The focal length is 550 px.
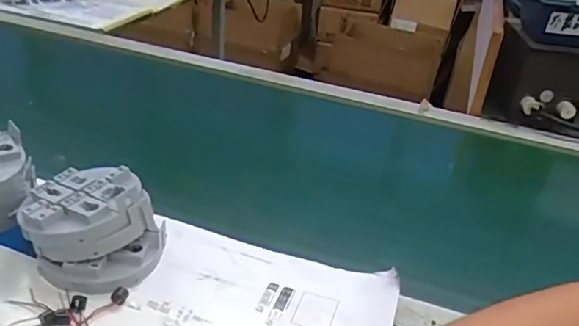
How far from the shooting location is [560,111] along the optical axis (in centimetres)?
82.0

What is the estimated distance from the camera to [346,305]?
0.46m

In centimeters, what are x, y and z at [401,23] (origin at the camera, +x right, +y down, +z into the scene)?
(49.1, -61.2, 247.9)

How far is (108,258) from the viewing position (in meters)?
0.46

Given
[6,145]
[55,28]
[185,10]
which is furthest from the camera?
[185,10]

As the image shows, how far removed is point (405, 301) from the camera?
473 mm

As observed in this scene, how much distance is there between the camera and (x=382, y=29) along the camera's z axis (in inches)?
93.82

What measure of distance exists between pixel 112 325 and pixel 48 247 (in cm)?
8.6

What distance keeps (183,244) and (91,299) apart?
0.10m

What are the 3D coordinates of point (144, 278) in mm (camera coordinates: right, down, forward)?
(-122, 98, 461)

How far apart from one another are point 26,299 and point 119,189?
114 mm

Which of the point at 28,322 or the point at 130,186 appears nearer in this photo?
the point at 28,322

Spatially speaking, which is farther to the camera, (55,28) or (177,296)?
(55,28)

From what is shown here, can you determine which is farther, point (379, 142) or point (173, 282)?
point (379, 142)

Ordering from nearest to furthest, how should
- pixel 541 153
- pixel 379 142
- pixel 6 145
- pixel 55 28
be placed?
pixel 6 145, pixel 541 153, pixel 379 142, pixel 55 28

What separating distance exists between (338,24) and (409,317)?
2120mm

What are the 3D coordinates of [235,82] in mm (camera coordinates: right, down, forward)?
(-89, -132, 915)

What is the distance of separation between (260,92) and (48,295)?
1.794 ft

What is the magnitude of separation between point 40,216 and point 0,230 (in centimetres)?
8.0

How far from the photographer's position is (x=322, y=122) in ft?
2.99

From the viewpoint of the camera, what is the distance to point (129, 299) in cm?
44.2

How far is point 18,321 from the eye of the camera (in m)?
0.41

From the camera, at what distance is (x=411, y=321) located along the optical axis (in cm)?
46.7
